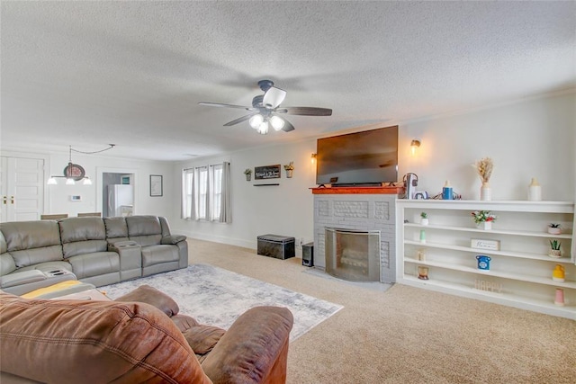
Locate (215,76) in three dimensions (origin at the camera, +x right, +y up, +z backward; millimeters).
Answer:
(-679, 1080, -2506)

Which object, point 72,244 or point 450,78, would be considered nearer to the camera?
point 450,78

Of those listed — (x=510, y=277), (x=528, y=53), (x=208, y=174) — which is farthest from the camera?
(x=208, y=174)

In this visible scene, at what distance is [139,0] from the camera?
1533mm

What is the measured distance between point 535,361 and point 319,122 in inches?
134

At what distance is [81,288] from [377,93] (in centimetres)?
337

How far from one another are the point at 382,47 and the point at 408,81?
0.77 metres

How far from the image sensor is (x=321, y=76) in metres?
2.52

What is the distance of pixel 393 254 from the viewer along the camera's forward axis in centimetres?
384

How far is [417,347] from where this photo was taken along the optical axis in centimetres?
227

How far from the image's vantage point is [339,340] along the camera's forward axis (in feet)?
7.82

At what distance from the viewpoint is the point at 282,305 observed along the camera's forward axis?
310 cm

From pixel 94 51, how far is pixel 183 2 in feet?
3.37

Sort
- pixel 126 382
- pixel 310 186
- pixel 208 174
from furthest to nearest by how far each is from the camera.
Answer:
pixel 208 174
pixel 310 186
pixel 126 382

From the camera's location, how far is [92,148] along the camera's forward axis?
627cm

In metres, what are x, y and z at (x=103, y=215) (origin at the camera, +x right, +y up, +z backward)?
(-5.69, -0.72, -8.23)

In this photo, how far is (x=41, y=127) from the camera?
4270 mm

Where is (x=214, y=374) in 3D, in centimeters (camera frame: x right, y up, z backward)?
(-28, -70, -103)

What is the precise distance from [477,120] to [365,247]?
2.27m

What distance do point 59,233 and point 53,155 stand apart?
4.00m

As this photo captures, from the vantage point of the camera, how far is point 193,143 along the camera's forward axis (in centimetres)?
563

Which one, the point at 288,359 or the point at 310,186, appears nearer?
the point at 288,359

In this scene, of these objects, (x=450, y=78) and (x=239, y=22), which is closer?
(x=239, y=22)
